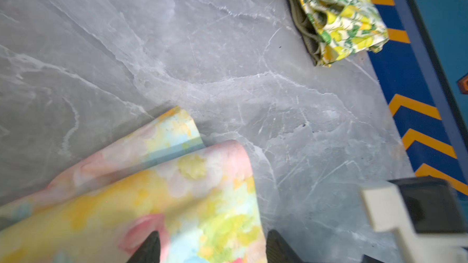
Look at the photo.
what's the in-plane offset to the cloth @ column 55, row 243 from the tool tip's line
Answer in centimeters. A rough figure will do.
=> left: 9 centimeters; down: 1 centimeter
